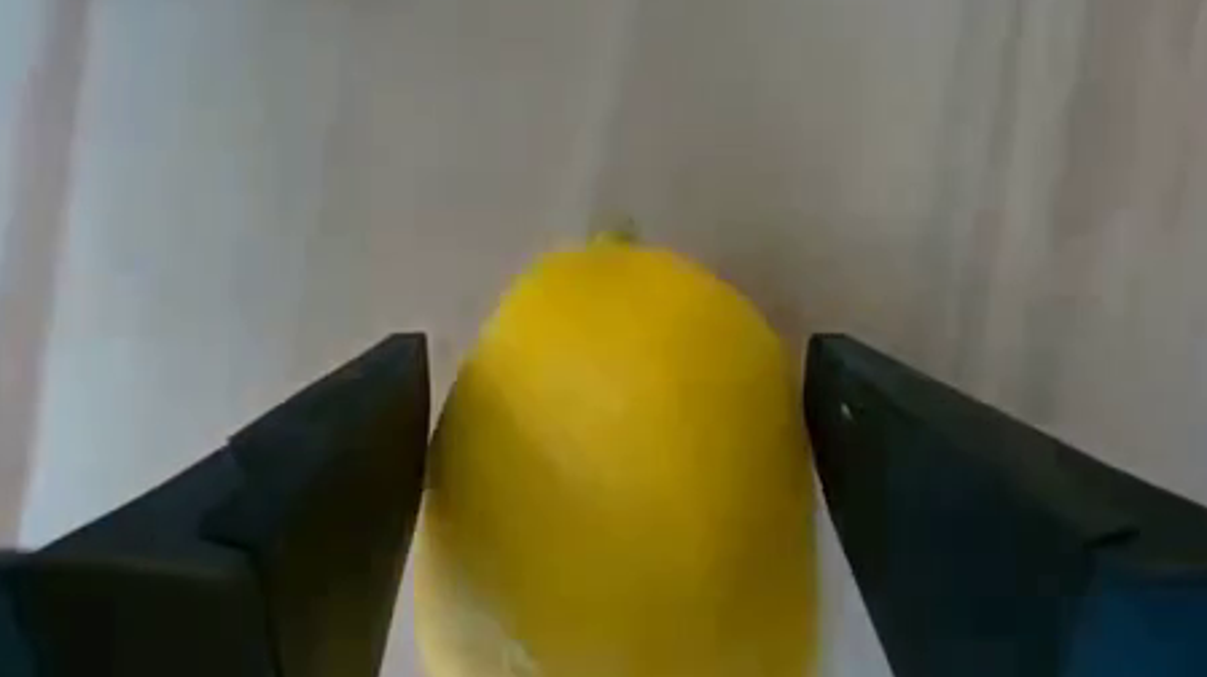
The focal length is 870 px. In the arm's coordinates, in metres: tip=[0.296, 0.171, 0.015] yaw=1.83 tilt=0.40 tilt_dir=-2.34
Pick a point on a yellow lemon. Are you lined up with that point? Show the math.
Yellow lemon: pixel (616, 568)
Spot straight below the gripper: (629, 379)
Offset right in the picture ≈ 0.002 m
Offset up in the picture ≈ -0.017 m
Picture right, in the arm's axes = (cos(yaw), sin(yaw)) = (cos(1.83), sin(1.83)) = (-0.256, 0.967)
Picture up, in the arm's axes = (-sin(yaw), cos(yaw)) = (-0.967, -0.256)
Move = offset right × picture right + offset up × picture up = 0.002 × (-0.256, 0.967) + (-0.017) × (-0.967, -0.256) = (0.016, 0.006) m
New position = tip + move = (0.296, 0.171) + (0.016, 0.006) = (0.312, 0.177) m
Distance to move = √(0.016² + 0.006²) = 0.017 m
Lined up (within 0.02 m)? 0.017 < 0.02, so yes
